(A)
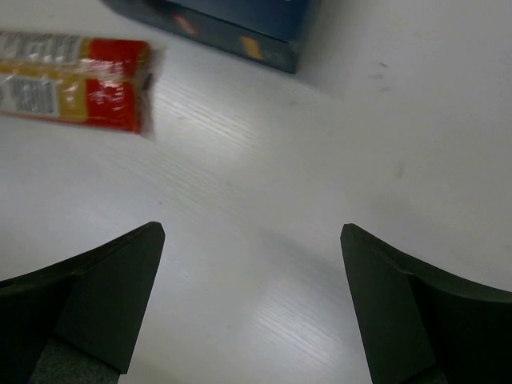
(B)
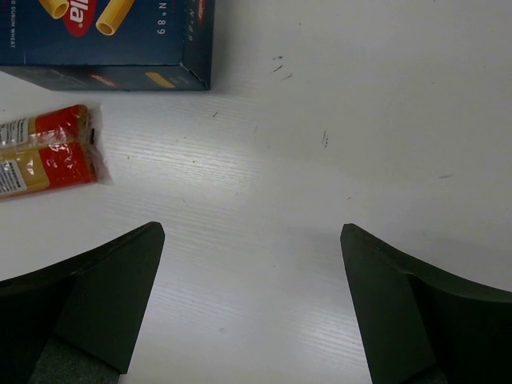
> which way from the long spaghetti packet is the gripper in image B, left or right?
right
